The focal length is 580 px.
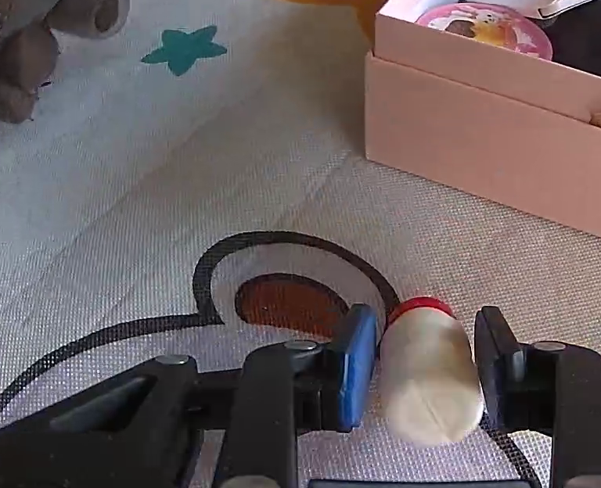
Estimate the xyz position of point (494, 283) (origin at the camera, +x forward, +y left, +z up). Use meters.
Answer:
(0.199, -0.068, -0.015)

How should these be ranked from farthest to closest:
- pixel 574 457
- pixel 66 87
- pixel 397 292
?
pixel 66 87 → pixel 397 292 → pixel 574 457

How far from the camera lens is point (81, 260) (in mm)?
221

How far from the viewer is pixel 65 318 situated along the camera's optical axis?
0.206 meters

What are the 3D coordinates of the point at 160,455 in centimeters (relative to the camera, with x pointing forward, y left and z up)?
(7.0, 1.9, -2.7)

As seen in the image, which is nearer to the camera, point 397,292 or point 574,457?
point 574,457

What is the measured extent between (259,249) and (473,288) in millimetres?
80

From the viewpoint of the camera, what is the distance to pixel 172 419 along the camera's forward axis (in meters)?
0.079

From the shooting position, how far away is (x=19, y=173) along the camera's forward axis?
0.256m

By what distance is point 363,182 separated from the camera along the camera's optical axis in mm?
232

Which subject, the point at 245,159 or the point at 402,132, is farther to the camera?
the point at 245,159

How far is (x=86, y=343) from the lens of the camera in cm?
19.9

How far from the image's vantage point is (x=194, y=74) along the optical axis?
28.7 cm

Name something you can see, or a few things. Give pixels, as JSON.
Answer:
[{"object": "small cream bottle", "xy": [430, 378]}]

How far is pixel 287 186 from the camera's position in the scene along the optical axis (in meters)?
0.236

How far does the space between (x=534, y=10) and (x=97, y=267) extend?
200mm

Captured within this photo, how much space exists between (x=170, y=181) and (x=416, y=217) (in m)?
0.104

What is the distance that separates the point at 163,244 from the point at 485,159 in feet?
0.417
